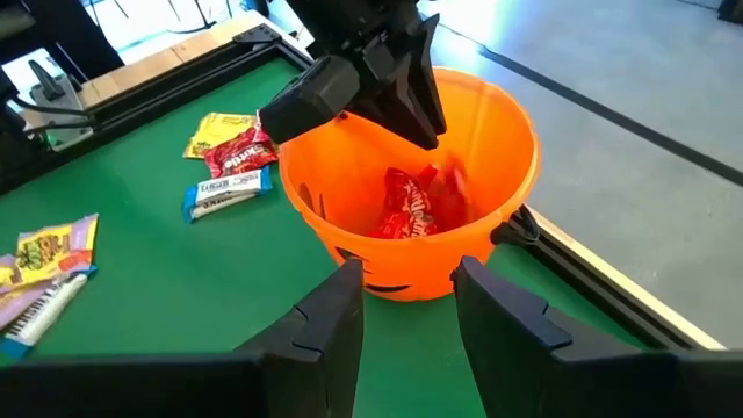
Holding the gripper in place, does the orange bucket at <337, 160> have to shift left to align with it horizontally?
nope
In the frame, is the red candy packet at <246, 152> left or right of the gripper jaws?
left
